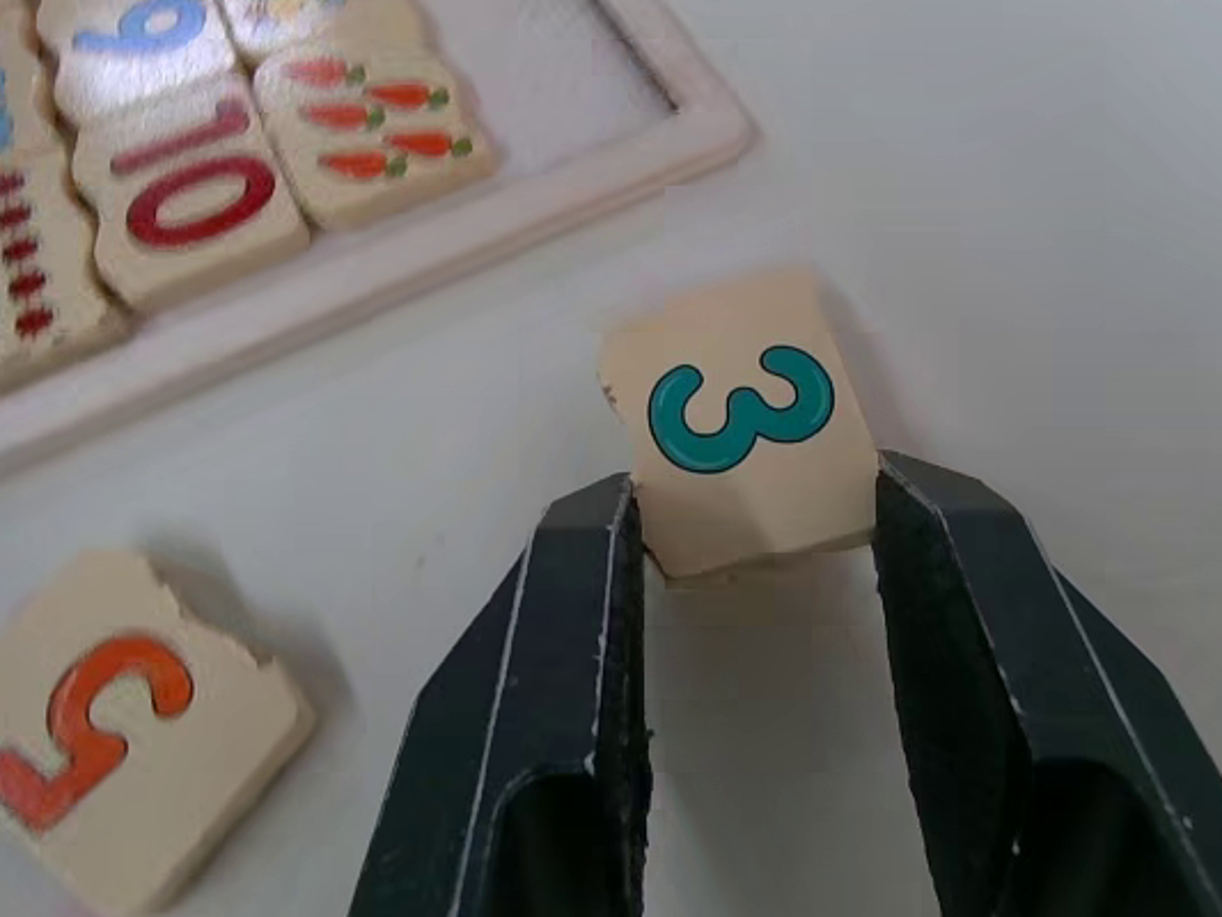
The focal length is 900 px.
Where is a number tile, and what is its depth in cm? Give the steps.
Location: (138, 30)
Endpoints: (58, 61), (215, 3)
Size in pixels = sqrt((215 - 58)**2 + (61 - 3)**2) = 167 px
Actual size ~ 2.6 cm
Distance = focal length * actual size / size in pixels = 900 * 2.6 / 167 = 14.0 cm
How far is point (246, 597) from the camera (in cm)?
10.5
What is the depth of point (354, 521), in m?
0.11
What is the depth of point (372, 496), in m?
0.11
